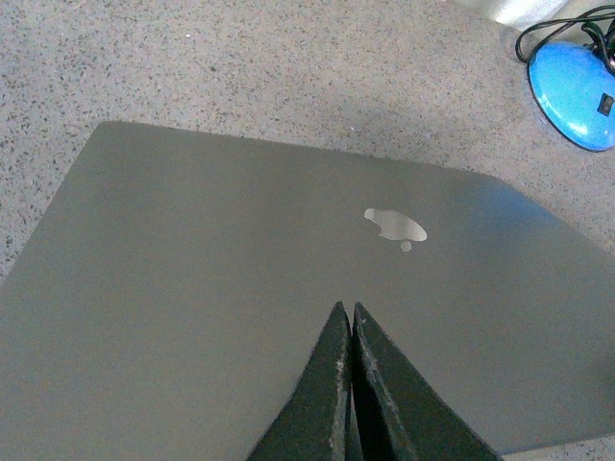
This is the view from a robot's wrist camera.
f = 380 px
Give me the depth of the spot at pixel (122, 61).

The spot at pixel (122, 61) sits about 25.2 cm away.

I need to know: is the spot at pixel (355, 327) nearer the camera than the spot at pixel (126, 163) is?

yes

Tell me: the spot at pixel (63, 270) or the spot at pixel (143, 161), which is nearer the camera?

The spot at pixel (63, 270) is the nearer one.

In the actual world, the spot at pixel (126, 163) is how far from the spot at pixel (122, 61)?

Around 8.1 cm.

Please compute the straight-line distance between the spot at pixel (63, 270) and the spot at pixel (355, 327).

It comes to 16.9 cm.

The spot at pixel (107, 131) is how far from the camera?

22.6 cm.

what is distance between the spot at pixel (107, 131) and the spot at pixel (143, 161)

Straight line: 2.8 cm.

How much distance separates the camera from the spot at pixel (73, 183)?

About 21.1 cm from the camera.

